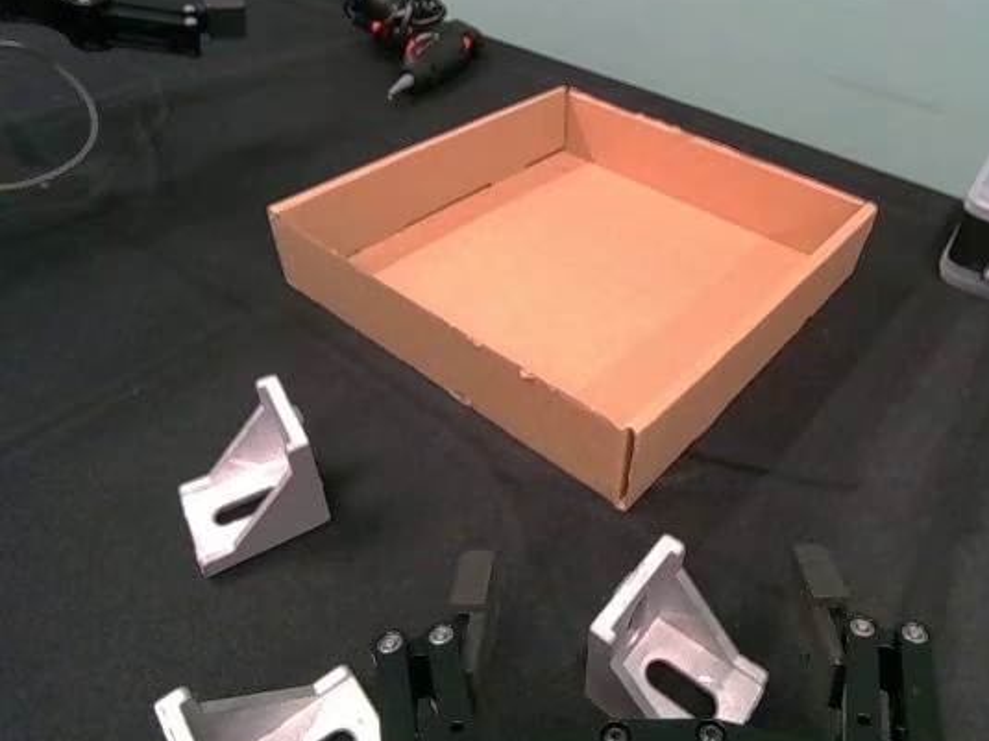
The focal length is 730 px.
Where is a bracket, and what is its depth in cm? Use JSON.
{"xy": [659, 623], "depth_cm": 21.0}
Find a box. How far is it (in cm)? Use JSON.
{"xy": [588, 268], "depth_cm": 36.4}
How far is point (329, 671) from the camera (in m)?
0.21
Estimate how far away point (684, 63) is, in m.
0.84
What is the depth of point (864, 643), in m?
0.13
